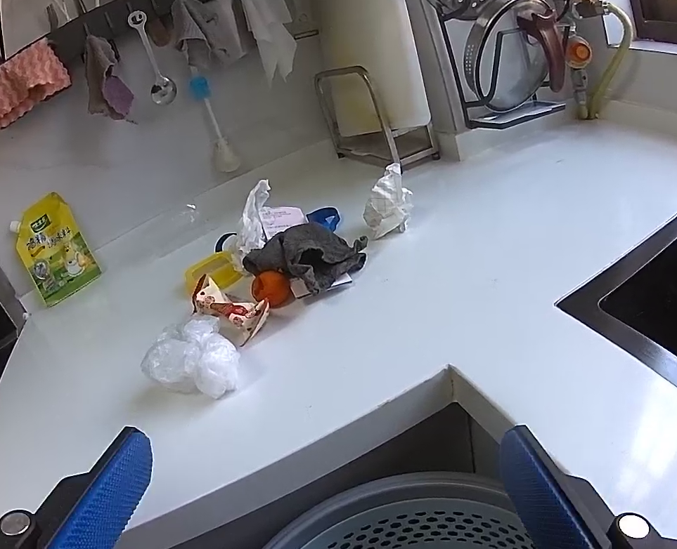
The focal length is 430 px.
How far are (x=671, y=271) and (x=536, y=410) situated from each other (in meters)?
0.233

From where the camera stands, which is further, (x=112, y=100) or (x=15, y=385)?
(x=112, y=100)

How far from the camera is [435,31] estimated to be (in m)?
0.527

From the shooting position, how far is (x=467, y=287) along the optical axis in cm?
34.4

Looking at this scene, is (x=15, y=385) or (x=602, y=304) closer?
(x=602, y=304)

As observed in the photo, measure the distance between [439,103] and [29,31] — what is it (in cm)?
69.0

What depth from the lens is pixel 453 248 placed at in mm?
403

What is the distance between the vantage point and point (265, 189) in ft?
1.445

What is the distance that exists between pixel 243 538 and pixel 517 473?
0.250m

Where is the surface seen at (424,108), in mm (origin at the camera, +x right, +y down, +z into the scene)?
(110, -215, 520)

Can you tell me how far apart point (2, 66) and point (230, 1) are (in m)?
0.385

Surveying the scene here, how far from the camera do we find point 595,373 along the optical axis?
0.228 meters

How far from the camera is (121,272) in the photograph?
25.89 inches

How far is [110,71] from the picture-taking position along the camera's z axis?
1.752ft

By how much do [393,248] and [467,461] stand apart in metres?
0.218

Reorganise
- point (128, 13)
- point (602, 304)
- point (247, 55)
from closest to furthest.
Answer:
point (602, 304) < point (128, 13) < point (247, 55)

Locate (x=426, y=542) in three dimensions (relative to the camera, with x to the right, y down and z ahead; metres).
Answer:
(0.076, 0.222, 0.306)

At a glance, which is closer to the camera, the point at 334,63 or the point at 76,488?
the point at 76,488

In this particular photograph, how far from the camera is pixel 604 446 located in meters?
0.185

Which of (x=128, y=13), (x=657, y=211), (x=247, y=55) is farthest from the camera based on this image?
(x=247, y=55)

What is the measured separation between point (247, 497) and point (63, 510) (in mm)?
208

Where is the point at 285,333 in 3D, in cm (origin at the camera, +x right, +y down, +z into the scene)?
(-4.5, 5.0, 36.3)

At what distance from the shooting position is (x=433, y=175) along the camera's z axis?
1.916 ft
